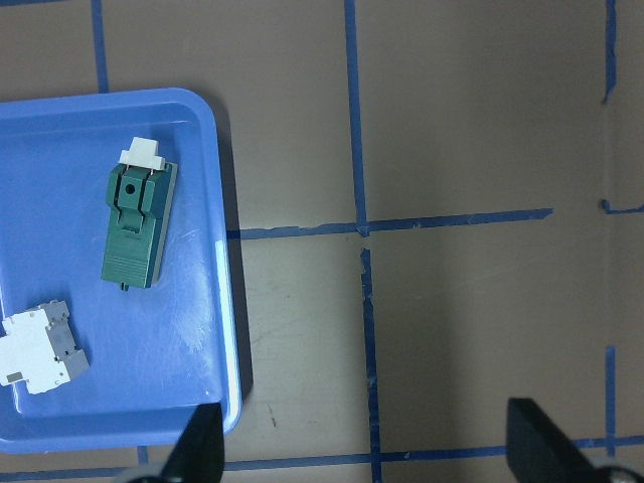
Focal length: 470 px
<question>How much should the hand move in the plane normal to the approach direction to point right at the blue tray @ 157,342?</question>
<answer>182 millimeters to the left and 76 millimeters down</answer>
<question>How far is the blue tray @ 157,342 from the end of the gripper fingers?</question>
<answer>357 millimeters</answer>
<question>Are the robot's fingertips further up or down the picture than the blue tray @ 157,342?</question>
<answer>down</answer>
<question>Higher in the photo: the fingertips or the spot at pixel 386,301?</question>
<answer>the spot at pixel 386,301</answer>
